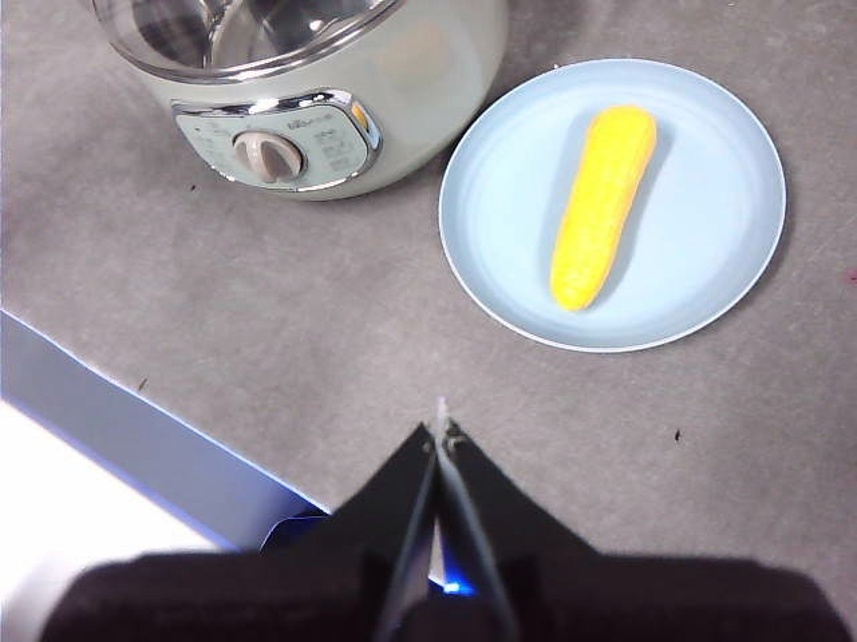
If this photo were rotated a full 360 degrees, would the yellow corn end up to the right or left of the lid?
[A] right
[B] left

[A]

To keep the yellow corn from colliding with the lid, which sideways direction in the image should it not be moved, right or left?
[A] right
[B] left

[B]

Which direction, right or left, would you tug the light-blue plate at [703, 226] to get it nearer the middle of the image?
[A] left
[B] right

[A]

